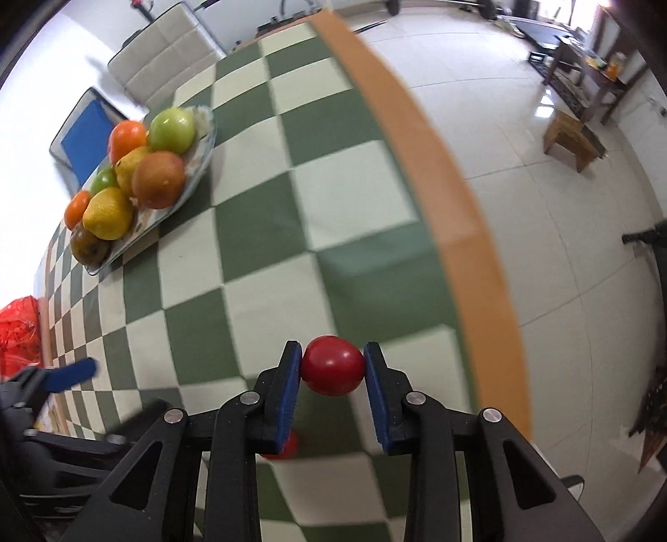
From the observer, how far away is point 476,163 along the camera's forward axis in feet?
2.769

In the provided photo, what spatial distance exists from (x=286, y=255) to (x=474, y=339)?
14.3 cm

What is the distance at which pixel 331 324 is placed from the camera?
171 millimetres

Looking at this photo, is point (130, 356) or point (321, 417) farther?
point (130, 356)

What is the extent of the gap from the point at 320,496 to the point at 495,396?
0.506ft

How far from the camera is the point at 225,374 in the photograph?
18.5 centimetres

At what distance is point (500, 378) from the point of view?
0.451ft

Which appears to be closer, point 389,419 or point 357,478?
point 389,419

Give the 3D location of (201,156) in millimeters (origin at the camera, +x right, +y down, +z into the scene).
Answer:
(-131, -127, 213)

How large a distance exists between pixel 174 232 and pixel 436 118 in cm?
115.6

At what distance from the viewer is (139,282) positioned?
0.740ft

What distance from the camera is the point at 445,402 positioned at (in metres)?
0.145

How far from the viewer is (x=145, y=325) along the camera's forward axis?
0.215 m

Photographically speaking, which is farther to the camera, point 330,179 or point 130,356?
point 130,356

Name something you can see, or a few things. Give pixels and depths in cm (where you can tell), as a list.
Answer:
- reddish-orange fruit [159, 179]: 17.1 cm
- small red fruit [332, 366]: 10.7 cm
- red plastic bag [19, 334]
- checkered counter [267, 234]: 19.2 cm
- plate [199, 165]

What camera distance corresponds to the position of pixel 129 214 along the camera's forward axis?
0.217m

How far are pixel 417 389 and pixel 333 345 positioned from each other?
0.079 m

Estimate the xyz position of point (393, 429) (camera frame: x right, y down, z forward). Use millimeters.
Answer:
(19, 44, 66)
